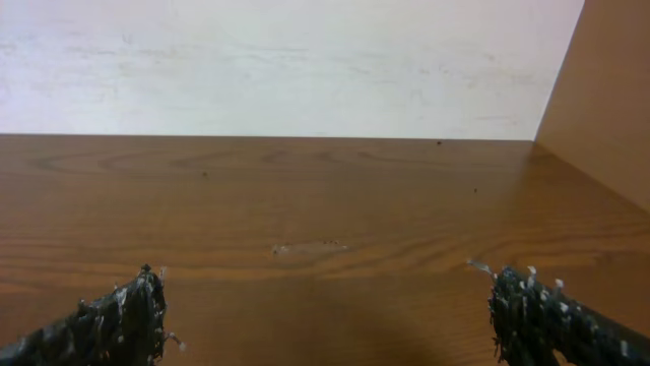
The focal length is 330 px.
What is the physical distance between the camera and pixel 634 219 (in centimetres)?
45.9

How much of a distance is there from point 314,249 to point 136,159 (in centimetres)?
33.1

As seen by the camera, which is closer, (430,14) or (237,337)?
(237,337)

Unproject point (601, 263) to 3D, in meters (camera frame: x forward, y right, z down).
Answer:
(0.373, 0.320, 0.094)

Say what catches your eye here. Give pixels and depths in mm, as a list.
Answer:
- wooden side panel (609, 113): 533 mm

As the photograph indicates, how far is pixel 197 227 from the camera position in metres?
0.379

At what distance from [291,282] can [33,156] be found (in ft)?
1.507

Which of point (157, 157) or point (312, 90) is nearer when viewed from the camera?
point (157, 157)

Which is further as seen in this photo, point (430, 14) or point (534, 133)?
point (534, 133)

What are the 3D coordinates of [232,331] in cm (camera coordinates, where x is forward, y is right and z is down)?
(26.9, -7.4, 12.3)

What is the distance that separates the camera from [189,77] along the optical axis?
21.23 inches

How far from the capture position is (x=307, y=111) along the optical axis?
592 mm

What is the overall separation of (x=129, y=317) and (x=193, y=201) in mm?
359

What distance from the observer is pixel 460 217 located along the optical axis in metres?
0.432

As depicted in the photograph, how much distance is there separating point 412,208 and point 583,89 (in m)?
0.411

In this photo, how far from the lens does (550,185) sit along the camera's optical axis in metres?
0.528

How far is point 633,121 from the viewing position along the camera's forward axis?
501 millimetres

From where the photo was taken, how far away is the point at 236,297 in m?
0.298
